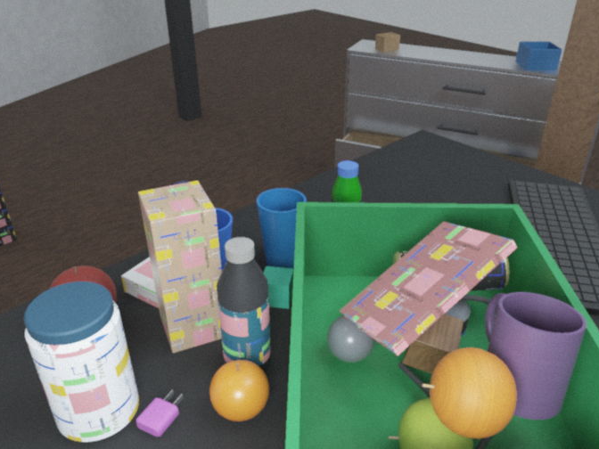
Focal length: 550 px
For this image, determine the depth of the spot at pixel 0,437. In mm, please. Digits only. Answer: 572
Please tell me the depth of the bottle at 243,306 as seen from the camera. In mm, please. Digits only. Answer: 580
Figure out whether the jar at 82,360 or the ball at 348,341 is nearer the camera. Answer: jar
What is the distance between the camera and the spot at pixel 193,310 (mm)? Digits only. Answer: 652
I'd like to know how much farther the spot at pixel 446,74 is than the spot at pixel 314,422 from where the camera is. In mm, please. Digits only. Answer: 1348
